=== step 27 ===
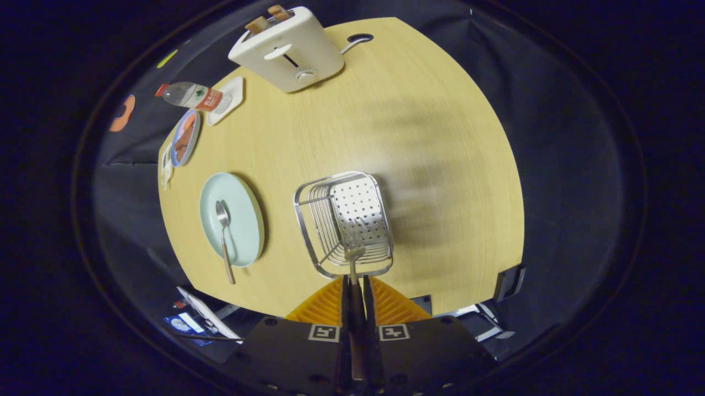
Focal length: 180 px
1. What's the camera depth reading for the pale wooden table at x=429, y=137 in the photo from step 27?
Approximately 21.7 cm.
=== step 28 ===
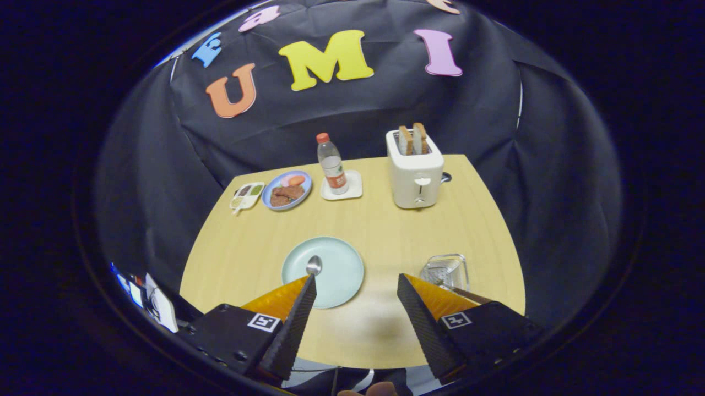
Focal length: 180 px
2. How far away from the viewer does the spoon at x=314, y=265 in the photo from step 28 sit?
Approximately 38.7 cm.
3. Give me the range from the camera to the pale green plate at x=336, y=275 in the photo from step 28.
Approximately 36.8 cm.
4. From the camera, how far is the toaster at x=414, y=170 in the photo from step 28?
Approximately 37.4 cm.
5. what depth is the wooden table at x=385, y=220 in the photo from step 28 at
Approximately 47.4 cm.
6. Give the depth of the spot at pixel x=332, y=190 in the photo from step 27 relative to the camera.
Approximately 24.1 cm.
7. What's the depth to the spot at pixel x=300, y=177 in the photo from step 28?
Approximately 64.4 cm.
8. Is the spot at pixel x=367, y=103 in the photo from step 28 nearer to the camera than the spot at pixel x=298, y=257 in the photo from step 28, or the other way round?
The spot at pixel x=298, y=257 in the photo from step 28.
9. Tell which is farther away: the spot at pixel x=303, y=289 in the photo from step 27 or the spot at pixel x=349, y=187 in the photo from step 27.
The spot at pixel x=303, y=289 in the photo from step 27.
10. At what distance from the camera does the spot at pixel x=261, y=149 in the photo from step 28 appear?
Approximately 75.8 cm.
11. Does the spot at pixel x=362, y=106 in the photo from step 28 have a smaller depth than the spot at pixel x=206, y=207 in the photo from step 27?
No.
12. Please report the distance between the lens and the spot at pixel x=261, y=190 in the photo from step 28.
Approximately 62.6 cm.
